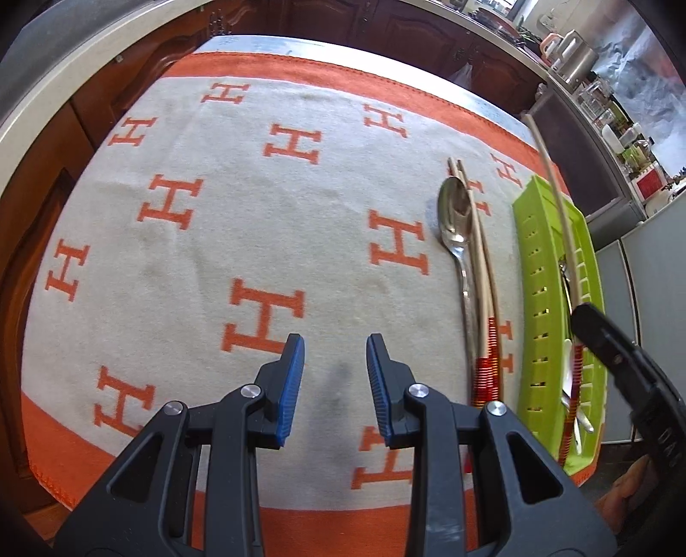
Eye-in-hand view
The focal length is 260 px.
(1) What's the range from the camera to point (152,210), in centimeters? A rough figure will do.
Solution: 16 centimeters
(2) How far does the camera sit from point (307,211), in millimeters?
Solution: 183 millimeters
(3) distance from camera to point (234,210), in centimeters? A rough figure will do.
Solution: 17 centimeters
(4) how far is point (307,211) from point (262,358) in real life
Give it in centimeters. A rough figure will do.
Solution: 10 centimeters
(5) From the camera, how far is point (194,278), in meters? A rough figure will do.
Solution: 0.15 meters
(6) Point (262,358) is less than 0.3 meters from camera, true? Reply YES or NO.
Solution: YES
